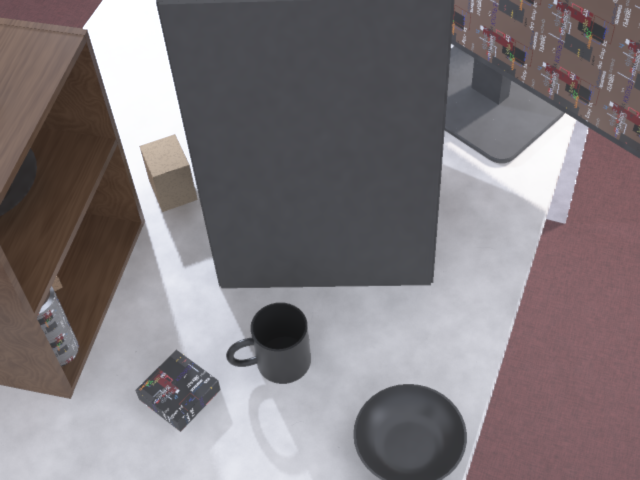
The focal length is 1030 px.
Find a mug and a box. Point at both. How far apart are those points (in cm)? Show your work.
Mug: pixel (277, 334), depth ≈ 135.8 cm
Box: pixel (178, 390), depth ≈ 129.8 cm
Offset across the image ≈ 13.8 cm
Depth offset = 135.8 - 129.8 = 6.0 cm
Distance = √(offset across the image² + depth offset²) = √(13.8² + 6.0²) = 15.0 cm
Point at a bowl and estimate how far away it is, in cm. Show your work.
Pixel: (410, 434)
Edge pixels: (354, 431), (466, 431)
Size in pixels = 466 - 354 = 112 px
Actual size ≈ 13.5 cm
Depth = focal length · actual size / size in pixels = 1030 · 13.5 / 112 = 124.2 cm
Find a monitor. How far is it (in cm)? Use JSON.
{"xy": [549, 63], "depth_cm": 142.9}
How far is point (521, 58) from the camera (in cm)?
146.6
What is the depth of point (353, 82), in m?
1.098
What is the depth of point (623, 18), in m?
1.279
